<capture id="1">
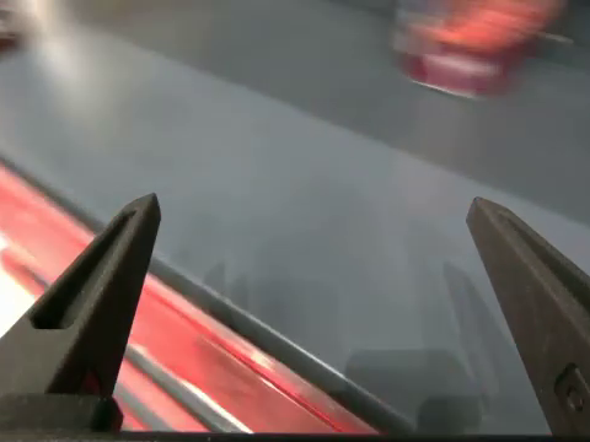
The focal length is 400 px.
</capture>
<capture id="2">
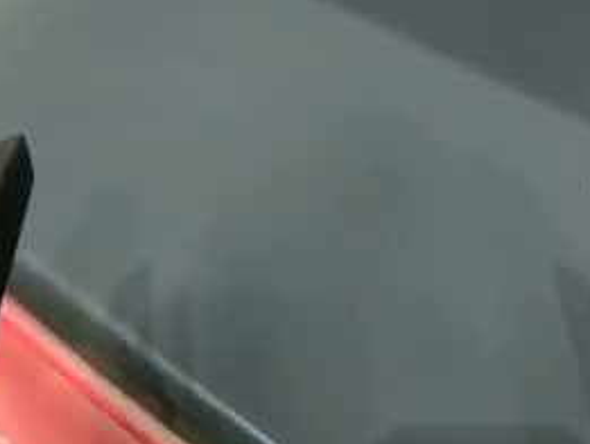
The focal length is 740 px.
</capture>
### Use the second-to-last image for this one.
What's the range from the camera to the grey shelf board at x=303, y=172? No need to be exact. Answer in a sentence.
The camera sees the grey shelf board at x=303, y=172 at a depth of 9 inches.

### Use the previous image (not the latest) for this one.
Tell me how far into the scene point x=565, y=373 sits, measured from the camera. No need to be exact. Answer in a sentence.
The camera depth at point x=565, y=373 is 3 inches.

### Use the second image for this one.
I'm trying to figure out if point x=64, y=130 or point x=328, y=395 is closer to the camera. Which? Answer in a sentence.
When point x=64, y=130 and point x=328, y=395 are compared by distance to the camera, the closer is point x=328, y=395.

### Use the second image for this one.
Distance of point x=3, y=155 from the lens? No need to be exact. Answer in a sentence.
The distance between the lens and point x=3, y=155 is 4 inches.

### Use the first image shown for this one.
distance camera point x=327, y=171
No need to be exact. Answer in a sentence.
The distance from the camera to point x=327, y=171 is 9 inches.

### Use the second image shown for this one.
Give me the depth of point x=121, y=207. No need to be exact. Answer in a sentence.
The photo places point x=121, y=207 at a depth of 7 inches.

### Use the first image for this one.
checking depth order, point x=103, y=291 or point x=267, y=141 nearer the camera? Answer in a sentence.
When point x=103, y=291 and point x=267, y=141 are compared by distance to the camera, the closer is point x=103, y=291.

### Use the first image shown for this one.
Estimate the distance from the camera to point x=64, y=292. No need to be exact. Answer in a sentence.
Looking through the camera, point x=64, y=292 is about 3 inches away.

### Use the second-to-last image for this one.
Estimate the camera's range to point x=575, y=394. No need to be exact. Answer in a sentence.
The estimated depth of point x=575, y=394 from the camera is 3 inches.

